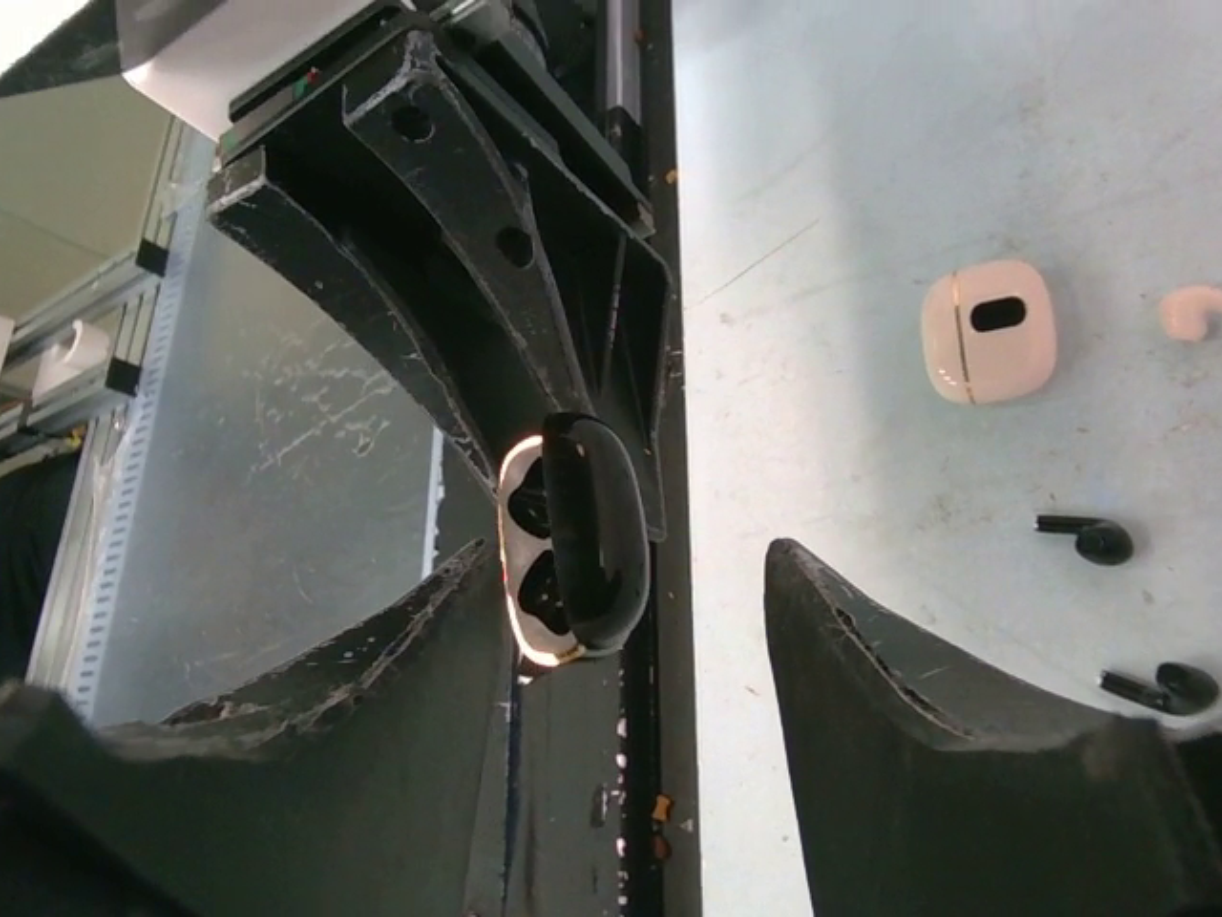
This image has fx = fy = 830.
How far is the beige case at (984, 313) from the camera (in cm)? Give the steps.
Physical size ≈ 5.1 cm
Edge pixels: (977, 266), (999, 400)
Apparent size = √((999 − 977)² + (400 − 266)²) = 136 px
Depth = focal length × physical size ÷ apparent size = 830 × 5.1 ÷ 136 = 31.1 cm
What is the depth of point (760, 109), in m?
0.416
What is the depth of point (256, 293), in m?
0.641
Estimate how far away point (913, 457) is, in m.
0.318
